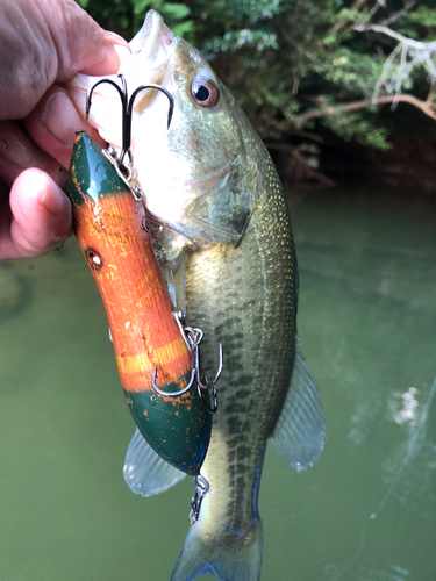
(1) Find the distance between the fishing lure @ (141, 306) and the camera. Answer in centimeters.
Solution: around 19.9 centimeters
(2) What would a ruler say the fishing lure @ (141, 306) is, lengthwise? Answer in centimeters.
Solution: around 15.0 centimeters
